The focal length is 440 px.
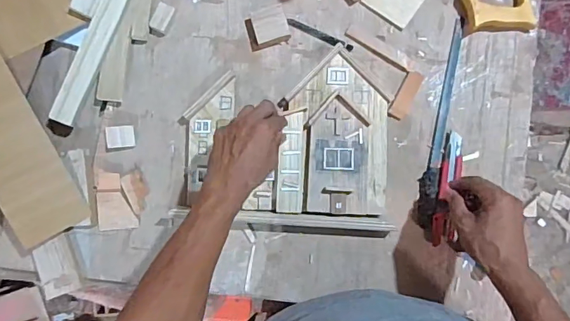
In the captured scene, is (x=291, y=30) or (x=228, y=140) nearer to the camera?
(x=228, y=140)

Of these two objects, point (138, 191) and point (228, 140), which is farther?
point (138, 191)

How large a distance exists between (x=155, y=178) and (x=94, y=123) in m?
0.125

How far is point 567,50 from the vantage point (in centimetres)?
126.4

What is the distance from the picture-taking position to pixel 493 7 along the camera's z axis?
0.646 m

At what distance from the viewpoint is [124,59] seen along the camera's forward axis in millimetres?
672

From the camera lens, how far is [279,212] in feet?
2.096

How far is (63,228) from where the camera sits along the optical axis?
65.2cm

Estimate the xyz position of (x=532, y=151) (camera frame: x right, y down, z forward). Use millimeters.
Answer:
(734, -26, 1337)

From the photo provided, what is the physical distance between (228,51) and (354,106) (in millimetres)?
212

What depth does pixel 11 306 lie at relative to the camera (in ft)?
4.603

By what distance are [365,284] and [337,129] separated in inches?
9.17

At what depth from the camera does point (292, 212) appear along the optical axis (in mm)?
637

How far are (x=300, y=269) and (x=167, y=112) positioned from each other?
313mm

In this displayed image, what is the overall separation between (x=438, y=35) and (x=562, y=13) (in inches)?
32.87

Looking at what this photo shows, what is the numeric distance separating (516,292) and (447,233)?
0.184 meters

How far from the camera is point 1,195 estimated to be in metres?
0.623

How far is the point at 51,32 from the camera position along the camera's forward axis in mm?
642

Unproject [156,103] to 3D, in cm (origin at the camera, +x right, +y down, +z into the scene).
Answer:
(-19.9, -8.8, 68.1)

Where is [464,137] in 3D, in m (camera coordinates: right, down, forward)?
(0.265, -0.034, 0.665)
